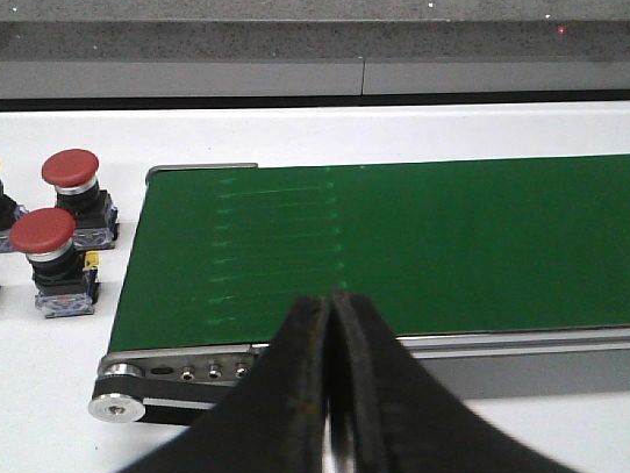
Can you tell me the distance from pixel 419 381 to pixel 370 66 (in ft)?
1.68

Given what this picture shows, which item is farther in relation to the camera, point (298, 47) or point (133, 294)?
point (298, 47)

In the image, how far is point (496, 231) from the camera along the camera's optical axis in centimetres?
36.9

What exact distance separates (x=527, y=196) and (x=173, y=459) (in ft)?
1.21

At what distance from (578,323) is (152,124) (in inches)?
16.63

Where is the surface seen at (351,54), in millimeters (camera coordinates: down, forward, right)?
(-177, 543, 35)

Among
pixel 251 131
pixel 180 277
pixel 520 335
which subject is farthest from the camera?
pixel 251 131

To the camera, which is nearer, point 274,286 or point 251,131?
point 274,286

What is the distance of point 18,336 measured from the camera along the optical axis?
1.289 ft

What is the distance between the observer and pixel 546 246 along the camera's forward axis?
0.36 metres

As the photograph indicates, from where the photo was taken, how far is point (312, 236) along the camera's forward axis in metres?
0.37

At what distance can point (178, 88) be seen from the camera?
0.57 metres

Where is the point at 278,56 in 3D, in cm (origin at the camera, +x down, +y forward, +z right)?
(-17.4, 54.4, -3.5)

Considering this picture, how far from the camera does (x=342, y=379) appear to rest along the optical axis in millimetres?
106

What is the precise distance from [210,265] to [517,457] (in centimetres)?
29.7

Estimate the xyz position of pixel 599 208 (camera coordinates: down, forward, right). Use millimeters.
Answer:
(-19, 384, 192)

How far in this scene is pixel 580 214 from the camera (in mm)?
380

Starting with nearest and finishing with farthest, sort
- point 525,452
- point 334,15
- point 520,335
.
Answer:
point 525,452
point 520,335
point 334,15

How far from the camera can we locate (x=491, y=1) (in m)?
0.54

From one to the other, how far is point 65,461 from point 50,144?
0.31 m

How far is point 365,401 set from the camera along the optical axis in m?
0.08

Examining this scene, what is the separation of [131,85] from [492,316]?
1.389ft

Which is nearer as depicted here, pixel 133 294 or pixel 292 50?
pixel 133 294
